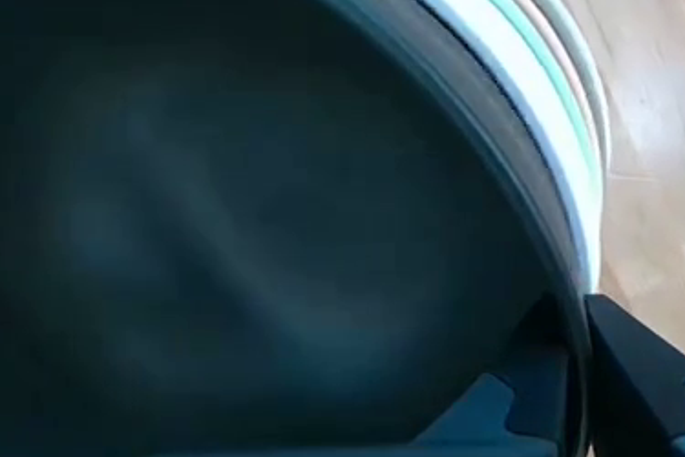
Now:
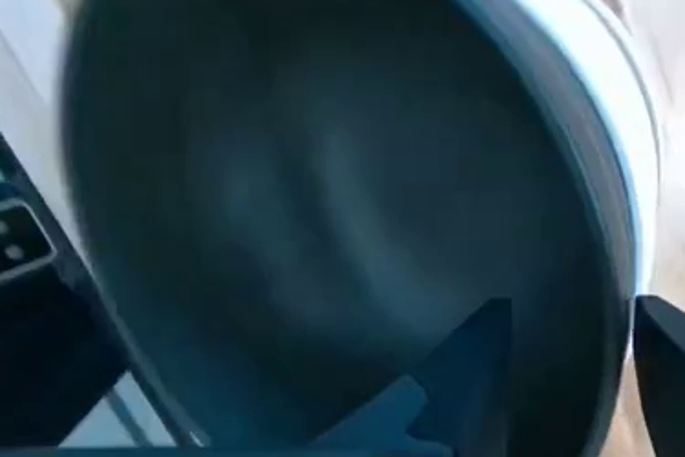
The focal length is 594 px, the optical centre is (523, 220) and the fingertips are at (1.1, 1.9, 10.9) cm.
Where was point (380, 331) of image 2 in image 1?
[280, 376]
